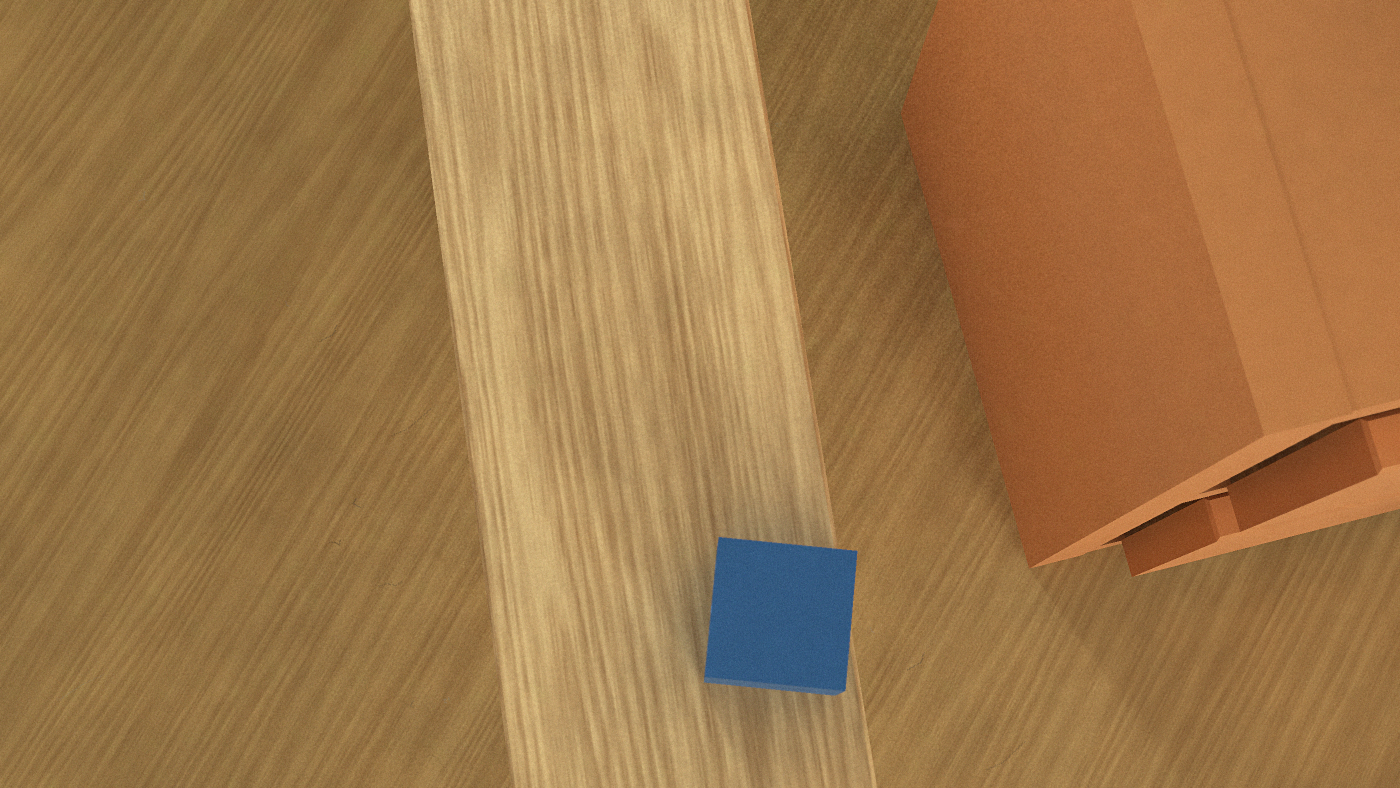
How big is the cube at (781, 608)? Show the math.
Actual size ≈ 3.1 cm
Edge pixels: (774, 689), (788, 544)
Size in pixels = sqrt((788 - 774)^2 + (689 - 544)^2) = 146 px
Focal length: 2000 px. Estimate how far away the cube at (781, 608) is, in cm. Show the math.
Depth = focal length * actual size / size in pixels = 2000 * 3.1 / 146 = 42.5 cm
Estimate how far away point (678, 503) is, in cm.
45.7
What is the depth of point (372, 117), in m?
0.677
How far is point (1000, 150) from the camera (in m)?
0.547
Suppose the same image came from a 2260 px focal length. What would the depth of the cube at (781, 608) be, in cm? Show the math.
Depth = focal length * actual size / size in pixels = 2260 * 3.1 / 146 = 48.0 cm
